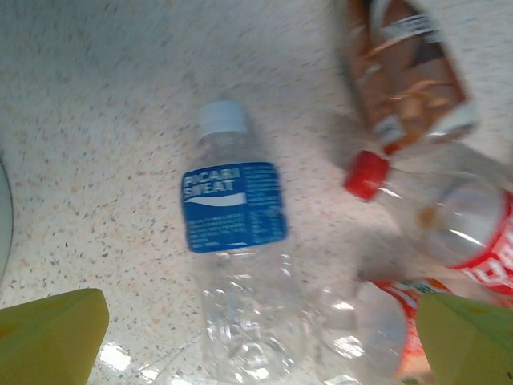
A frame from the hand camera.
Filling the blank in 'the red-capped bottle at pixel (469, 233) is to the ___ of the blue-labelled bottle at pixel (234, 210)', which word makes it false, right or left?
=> Left
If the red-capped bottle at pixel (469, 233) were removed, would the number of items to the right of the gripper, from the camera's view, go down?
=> Yes
